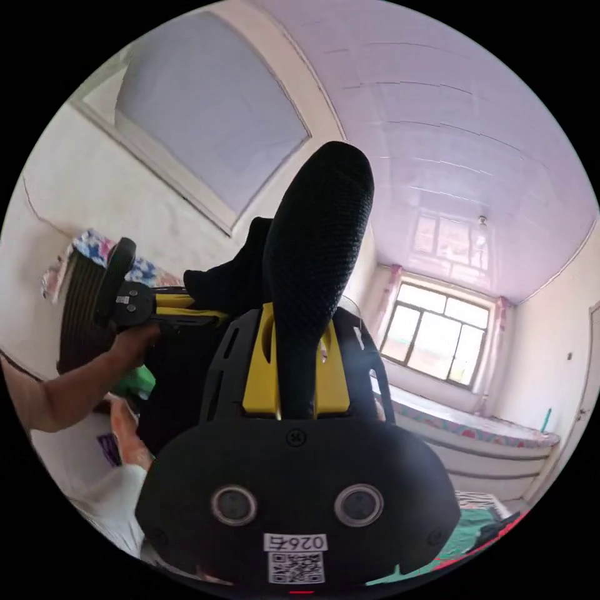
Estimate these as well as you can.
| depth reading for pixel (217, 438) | 4.2 centimetres |
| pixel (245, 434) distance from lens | 4.5 centimetres |
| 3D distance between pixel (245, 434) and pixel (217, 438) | 1.0 centimetres |
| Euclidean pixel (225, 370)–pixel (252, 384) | 1.5 centimetres |
